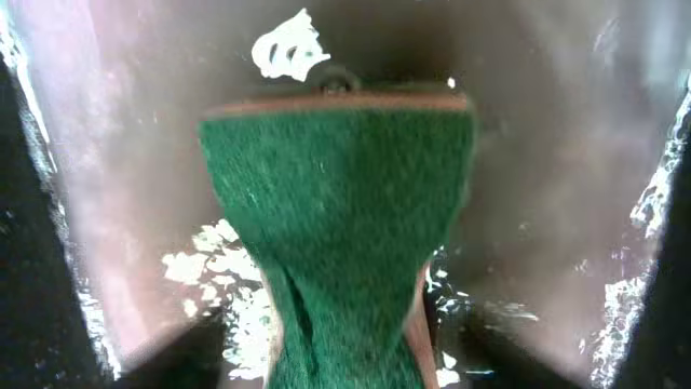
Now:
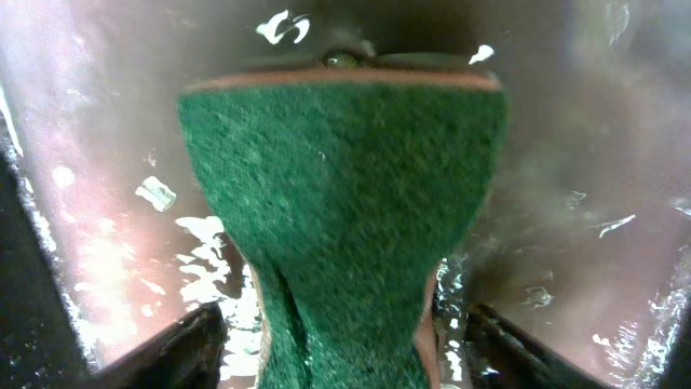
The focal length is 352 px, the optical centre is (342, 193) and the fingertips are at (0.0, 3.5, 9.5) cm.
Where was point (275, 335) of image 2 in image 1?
[286, 328]
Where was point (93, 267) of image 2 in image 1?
[112, 277]
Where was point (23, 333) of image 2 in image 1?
[47, 338]
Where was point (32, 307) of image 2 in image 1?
[55, 314]
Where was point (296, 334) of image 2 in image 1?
[303, 326]
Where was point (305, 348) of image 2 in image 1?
[311, 339]
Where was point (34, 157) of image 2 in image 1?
[64, 177]
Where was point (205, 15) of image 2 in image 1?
[218, 53]
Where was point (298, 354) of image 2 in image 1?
[306, 345]
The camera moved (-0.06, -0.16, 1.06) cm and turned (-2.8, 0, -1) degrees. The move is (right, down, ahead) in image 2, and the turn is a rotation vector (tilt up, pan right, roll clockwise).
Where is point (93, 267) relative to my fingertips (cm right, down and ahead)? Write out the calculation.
Same point in image 1: (112, 277)
Lens distortion: small
With the camera's turn undone = (112, 277) rotated by (2.8, 0, 1) degrees = (113, 255)
Shift in x = 113 - 93 = 20 px
Pixels from centre = 113 - 342 = -229 px
Depth = (focal length × move right - pixels from centre × move ahead) / shift = (352 × (-0.06) - (-229) × 1.06) / 20 = (-21.12 - (-242.74)) / 20 = 221.62 / 20 = 11.1 cm
Right of the camera ≈ -8.0 cm
Down from the camera ≈ 2.4 cm
From the fingertips = (right, down, depth) - fingertips = (-8.0, 2.4, 11.1) - (0.0, 3.5, 9.5) = (-8.0, -1.1, 1.6) cm
Would the fingertips close on that exact spot? no
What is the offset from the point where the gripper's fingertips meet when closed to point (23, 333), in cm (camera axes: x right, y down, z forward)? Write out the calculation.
Same point in image 1: (47, 338)
Lens distortion: small
With the camera's turn undone = (47, 338) rotated by (2.8, 0, 1) degrees = (50, 313)
Shift in x = 50 - 23 = 27 px
Pixels from centre = 50 - 342 = -292 px
Depth = (focal length × move right - pixels from centre × move ahead) / shift = (352 × (-0.06) - (-292) × 1.06) / 27 = (-21.12 - (-309.52)) / 27 = 288.4 / 27 = 10.7 cm
Right of the camera = (x - centre x) × depth / focal length = (23 - 342) × 10.7 / 352 = -9.7 cm
Down from the camera = (y - centre y) × depth / focal length = (333 - 193) × 10.7 / 352 = 4.3 cm
From the fingertips = (right, down, depth) - fingertips = (-9.7, 4.3, 10.7) - (0.0, 3.5, 9.5) = (-9.7, 0.8, 1.2) cm
Would the fingertips close on that exact spot? no
